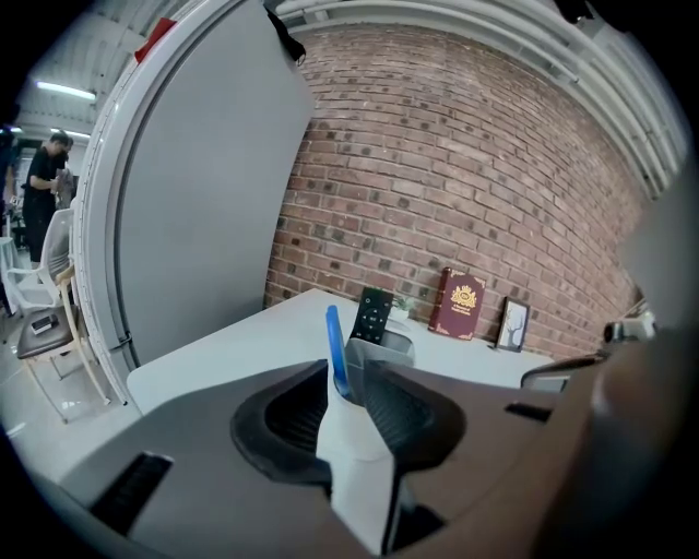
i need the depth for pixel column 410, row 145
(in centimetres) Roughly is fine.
Somewhere near 52 centimetres.
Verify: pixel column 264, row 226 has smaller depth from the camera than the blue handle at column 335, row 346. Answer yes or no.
No.
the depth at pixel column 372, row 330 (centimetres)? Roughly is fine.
21 centimetres or so.
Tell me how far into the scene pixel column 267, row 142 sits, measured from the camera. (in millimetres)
Close to 379 millimetres.
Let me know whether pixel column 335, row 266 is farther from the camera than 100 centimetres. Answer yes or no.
No.
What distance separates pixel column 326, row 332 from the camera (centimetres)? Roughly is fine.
Depth: 37 centimetres.
